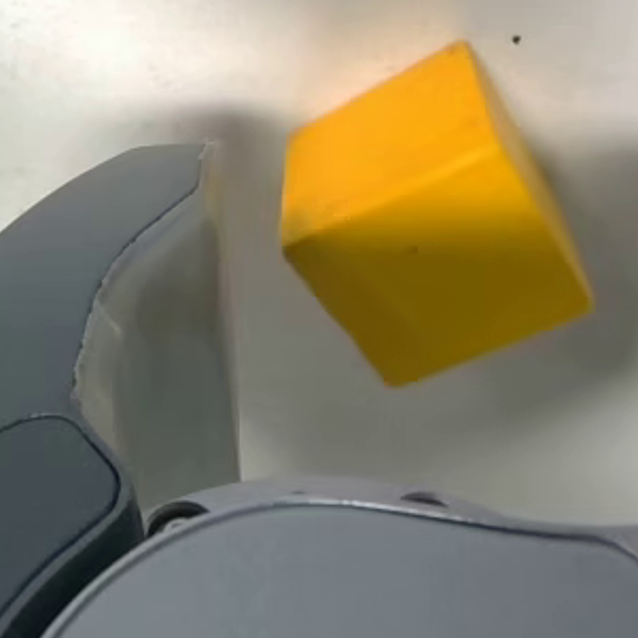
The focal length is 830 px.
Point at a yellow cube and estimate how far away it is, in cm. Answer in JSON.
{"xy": [422, 229], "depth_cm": 13.8}
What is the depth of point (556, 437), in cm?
21.6
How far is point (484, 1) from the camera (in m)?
0.153
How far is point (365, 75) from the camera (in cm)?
16.4
